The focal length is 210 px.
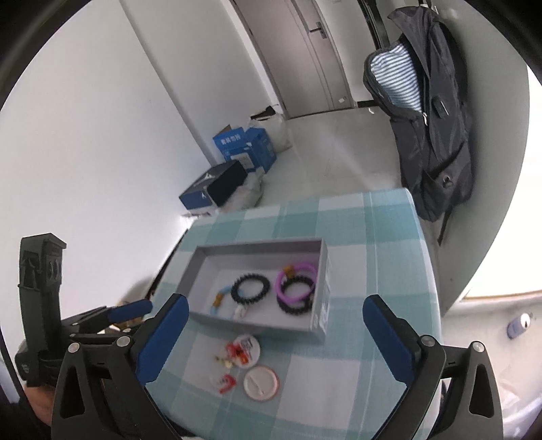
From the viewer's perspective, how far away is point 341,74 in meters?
1.655

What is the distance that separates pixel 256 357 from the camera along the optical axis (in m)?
0.203

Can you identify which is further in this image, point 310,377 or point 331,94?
point 331,94

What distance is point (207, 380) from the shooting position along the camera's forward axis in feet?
0.672

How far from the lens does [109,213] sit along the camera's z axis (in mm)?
765

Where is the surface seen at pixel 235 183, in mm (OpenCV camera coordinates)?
(-234, -291, 1154)

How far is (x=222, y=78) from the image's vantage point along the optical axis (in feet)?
4.509

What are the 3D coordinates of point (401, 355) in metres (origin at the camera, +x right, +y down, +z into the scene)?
(0.049, 0.047, 0.061)

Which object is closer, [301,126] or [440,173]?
[440,173]

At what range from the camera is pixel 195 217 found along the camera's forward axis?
1.116 m

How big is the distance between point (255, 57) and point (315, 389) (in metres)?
2.647

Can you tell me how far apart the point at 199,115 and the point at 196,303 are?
140.2 cm

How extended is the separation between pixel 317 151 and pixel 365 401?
1508mm

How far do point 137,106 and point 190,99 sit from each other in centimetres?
44.3

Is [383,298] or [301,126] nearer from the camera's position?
[383,298]

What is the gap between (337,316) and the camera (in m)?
0.211

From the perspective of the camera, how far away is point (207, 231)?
41.4cm

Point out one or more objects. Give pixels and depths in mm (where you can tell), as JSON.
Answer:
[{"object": "light blue bracelet", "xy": [219, 298]}, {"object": "small table", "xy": [379, 270], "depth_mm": 224}, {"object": "red clip", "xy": [225, 382], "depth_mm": 195}, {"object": "dark backpack", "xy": [430, 112], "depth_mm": 243}, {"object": "black bead bracelet", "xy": [251, 288]}, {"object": "grey box", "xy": [323, 267], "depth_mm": 198}]
